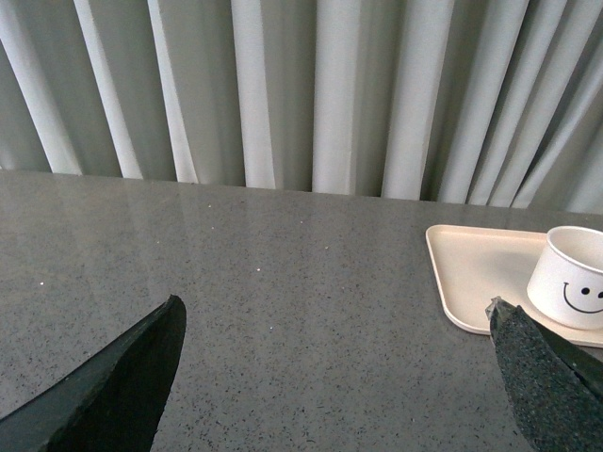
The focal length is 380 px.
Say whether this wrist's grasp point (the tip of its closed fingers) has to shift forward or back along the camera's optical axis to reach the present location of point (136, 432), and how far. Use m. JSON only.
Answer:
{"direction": "back", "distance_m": 0.025}

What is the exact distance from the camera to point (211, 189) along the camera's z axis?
73.1 centimetres

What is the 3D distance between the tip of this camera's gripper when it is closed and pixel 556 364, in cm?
5.1

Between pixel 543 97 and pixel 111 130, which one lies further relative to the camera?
pixel 111 130

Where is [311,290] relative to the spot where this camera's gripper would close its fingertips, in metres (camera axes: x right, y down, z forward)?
(0.004, 0.053, 0.377)

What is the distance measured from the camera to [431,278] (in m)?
0.50

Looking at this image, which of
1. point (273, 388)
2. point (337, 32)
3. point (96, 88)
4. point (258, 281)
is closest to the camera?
point (273, 388)

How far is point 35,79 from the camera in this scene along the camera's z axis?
661 mm

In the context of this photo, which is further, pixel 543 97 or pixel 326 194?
pixel 326 194

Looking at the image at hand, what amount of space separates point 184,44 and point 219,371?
1.632ft

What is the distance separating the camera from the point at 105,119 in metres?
0.72

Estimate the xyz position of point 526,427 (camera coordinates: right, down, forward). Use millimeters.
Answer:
(51, 45, 85)

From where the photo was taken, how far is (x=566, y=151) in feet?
2.04

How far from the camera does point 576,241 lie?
1.414 ft

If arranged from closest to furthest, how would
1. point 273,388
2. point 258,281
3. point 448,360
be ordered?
point 273,388, point 448,360, point 258,281

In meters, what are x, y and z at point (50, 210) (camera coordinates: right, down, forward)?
(-0.438, -0.037, 0.652)

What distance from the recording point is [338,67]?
580 mm

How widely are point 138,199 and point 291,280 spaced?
14.68 inches

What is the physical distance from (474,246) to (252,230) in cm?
34.2

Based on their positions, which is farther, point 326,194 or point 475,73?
point 326,194

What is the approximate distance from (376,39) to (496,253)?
374 mm

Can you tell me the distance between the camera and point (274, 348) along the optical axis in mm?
397

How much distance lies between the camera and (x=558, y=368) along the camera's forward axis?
2.94 inches

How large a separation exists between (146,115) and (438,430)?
0.68 metres

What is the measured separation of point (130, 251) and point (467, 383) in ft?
1.53

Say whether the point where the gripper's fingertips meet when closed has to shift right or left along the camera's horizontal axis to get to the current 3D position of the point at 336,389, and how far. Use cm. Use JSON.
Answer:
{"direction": "right", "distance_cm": 2.5}

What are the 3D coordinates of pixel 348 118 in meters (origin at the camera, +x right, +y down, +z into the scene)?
(0.079, -0.190, 0.627)
